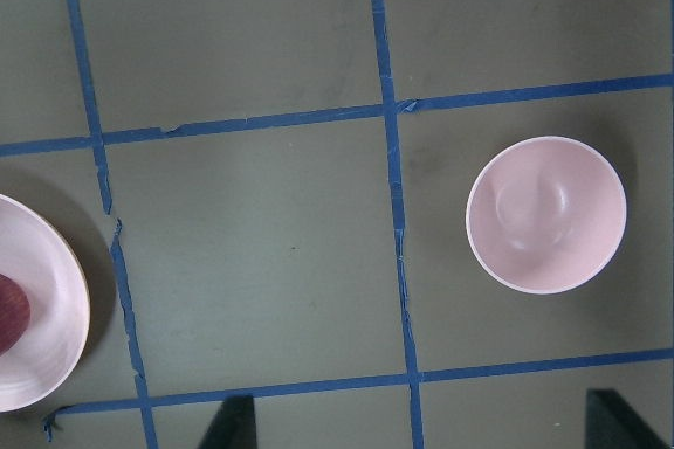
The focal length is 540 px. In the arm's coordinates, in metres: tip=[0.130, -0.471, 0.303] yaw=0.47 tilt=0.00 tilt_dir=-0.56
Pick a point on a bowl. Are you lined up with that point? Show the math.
Bowl: at (547, 201)
Going straight down, the gripper lands at: (393, 240)
Error right in the picture ≈ 0.127 m
Error up in the picture ≈ 0.030 m
Picture right, in the arm's axes = (cos(yaw), sin(yaw)) = (cos(0.47), sin(0.47)) = (0.892, 0.453)
Picture up, in the arm's axes = (-sin(yaw), cos(yaw)) = (-0.453, 0.892)
Move = error right × picture right + error up × picture up = 0.127 × (0.892, 0.453) + 0.030 × (-0.453, 0.892) = (0.100, 0.084) m
Target = tip + move = (0.130, -0.471) + (0.100, 0.084) = (0.230, -0.387) m
Distance to move = √(0.100² + 0.084²) = 0.131 m
Lined up (within 0.02 m)? 0.131 ≥ 0.02, so no
